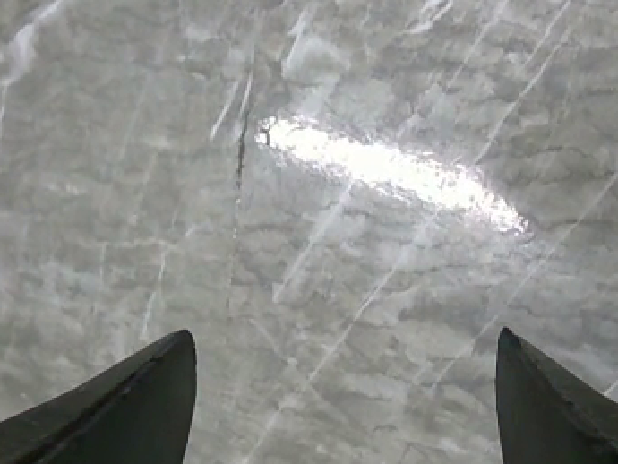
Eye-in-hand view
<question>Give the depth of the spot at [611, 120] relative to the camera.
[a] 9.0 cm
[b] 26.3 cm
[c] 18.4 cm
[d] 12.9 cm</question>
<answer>c</answer>
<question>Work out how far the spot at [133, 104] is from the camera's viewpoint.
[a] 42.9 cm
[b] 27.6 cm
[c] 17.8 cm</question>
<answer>b</answer>
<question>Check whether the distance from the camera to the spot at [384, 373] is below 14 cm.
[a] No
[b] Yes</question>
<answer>a</answer>
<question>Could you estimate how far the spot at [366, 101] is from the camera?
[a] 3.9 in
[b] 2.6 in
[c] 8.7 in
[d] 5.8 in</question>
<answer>c</answer>
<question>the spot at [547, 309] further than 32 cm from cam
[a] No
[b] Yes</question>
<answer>a</answer>
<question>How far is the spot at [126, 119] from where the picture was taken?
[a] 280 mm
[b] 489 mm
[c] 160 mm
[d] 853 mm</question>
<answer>a</answer>
